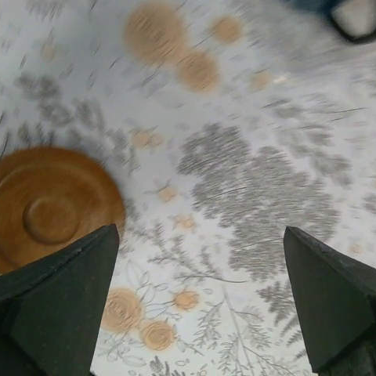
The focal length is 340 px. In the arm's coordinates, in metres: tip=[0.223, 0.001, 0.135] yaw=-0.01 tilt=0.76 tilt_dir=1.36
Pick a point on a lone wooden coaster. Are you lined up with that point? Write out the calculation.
Lone wooden coaster: at (47, 207)
Where the gripper would land if it went straight down: (172, 194)
Gap right in the image ≈ -0.095 m
Gap up in the image ≈ -0.007 m
Image right, in the arm's axes = (cos(yaw), sin(yaw)) = (cos(-0.01), sin(-0.01)) = (1.000, -0.010)
Image up, in the arm's axes = (-sin(yaw), cos(yaw)) = (0.010, 1.000)
Move = gap right * image right + gap up * image up = -0.095 * (1.000, -0.010) + (-0.007) * (0.010, 1.000) = (-0.095, -0.006) m
Goal = tip + move = (0.223, 0.001) + (-0.095, -0.006) = (0.128, -0.005) m
Distance to move = sqrt((-0.095)^2 + (-0.006)^2) = 0.095 m
Lined up (within 0.02 m)? 0.095 >= 0.02, so no
